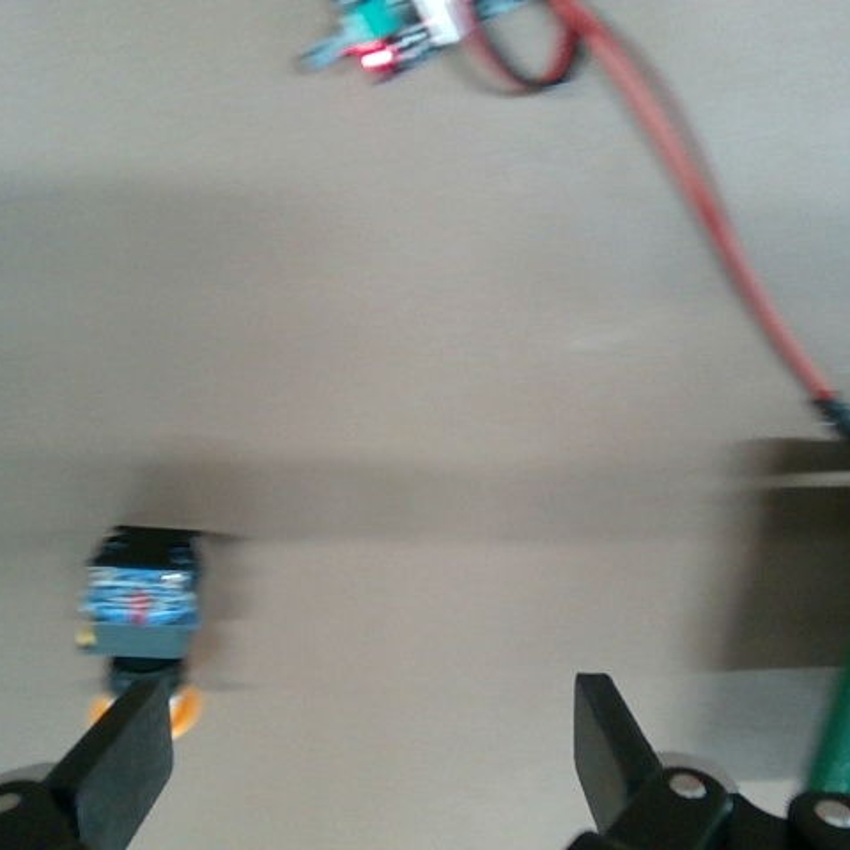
(1) What advance is still needed to bring the fingertips level with the small circuit board near (395, 34)? Reply in plain English.
Solution: Along the tool axis, the small circuit board near (395, 34) sits beyond the tool tip by 50 millimetres.
(2) Vertical misalignment, gripper frame, to the small circuit board near (395, 34): how much and which way? Reply in plain English.
Solution: The TCP, moving up or down in the tool frame to center on the small circuit board near (395, 34), needs to go 175 millimetres up.
(3) In the direction the fingers point, how far is the yellow-capped button near (140, 611) ahead of the jaws? Reply in plain English.
Solution: The forward distance from the fingertips along the approach axis to the yellow-capped button near (140, 611) is 80 millimetres.
(4) Identify whether the yellow-capped button near (140, 611) is left or right of the gripper in the image. Reply in plain English.
Solution: Horizontally, the yellow-capped button near (140, 611) is offset from the gripper to the left.
